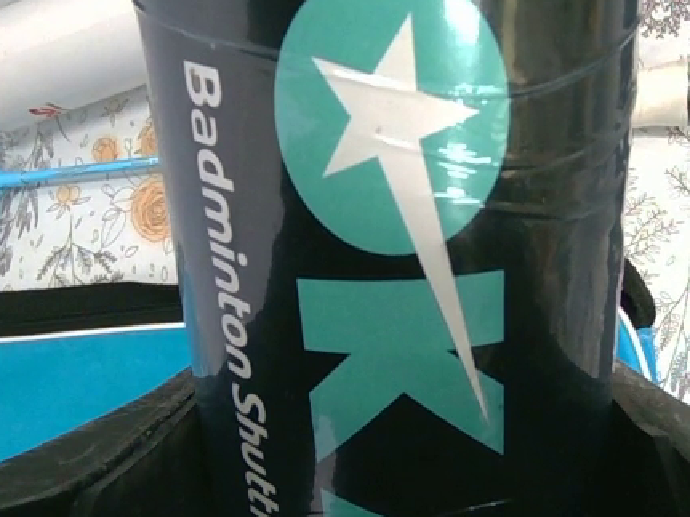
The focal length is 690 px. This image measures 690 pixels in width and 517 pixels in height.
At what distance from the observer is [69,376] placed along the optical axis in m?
0.42

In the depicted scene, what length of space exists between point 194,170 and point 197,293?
0.053ft

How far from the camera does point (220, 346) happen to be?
8.8cm

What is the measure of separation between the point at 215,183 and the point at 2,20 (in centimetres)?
39.2

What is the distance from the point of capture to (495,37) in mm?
66

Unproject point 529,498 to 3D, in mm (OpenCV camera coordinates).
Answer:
(24, 31, 86)

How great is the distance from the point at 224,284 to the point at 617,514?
0.226 ft

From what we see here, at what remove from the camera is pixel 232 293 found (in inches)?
3.24

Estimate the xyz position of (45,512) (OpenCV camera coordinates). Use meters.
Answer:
(-0.027, 0.023, 0.066)

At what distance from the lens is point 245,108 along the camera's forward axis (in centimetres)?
7.3

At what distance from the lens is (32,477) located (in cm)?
7.9

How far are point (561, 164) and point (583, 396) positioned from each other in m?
0.03

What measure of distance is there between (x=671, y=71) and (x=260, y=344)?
290mm

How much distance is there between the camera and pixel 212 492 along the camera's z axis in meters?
0.11

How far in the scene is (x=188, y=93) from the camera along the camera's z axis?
7.6cm

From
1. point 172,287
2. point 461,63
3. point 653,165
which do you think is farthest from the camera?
point 172,287

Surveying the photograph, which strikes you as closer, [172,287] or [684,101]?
[684,101]

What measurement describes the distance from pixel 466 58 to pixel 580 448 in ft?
0.18

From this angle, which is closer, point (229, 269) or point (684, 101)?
point (229, 269)

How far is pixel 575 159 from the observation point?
0.07 metres

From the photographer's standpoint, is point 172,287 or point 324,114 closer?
point 324,114

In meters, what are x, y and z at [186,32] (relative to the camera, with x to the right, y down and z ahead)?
(-0.016, -0.023, 0.073)

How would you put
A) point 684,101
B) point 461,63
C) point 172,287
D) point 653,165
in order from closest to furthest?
point 461,63
point 684,101
point 653,165
point 172,287
